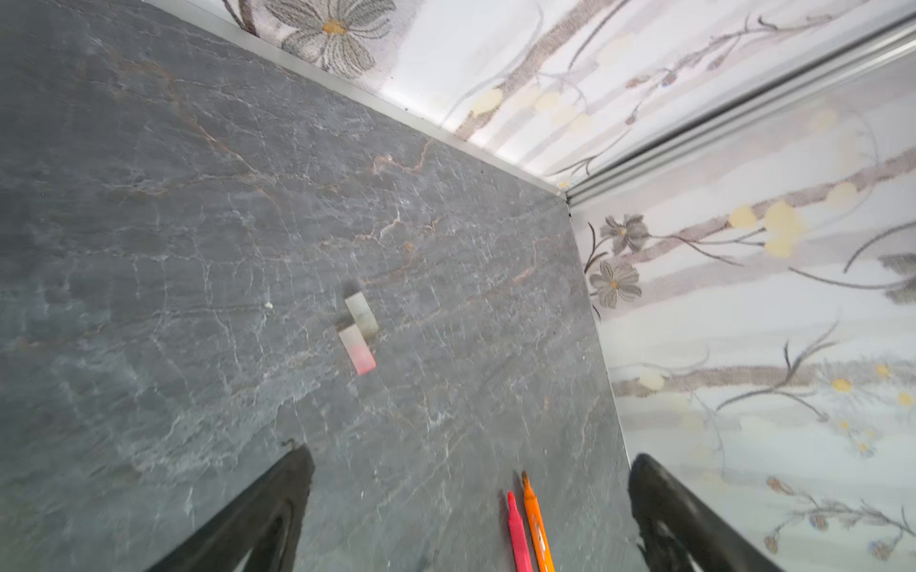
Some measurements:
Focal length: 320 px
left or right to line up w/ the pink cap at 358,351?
My answer: left.

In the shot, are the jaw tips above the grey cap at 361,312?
No.

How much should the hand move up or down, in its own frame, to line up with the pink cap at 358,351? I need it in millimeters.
The gripper should go 68 millimeters down.

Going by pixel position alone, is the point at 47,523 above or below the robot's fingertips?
In the 2D image, the point at 47,523 is below the robot's fingertips.

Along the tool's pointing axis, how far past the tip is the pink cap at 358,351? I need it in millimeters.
Around 136 millimeters forward.

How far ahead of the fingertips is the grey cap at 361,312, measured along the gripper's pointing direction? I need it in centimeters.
Roughly 16 centimeters.

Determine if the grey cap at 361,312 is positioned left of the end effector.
yes

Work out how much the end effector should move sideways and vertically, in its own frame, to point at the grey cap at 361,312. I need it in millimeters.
Move 84 millimeters left and 49 millimeters down.

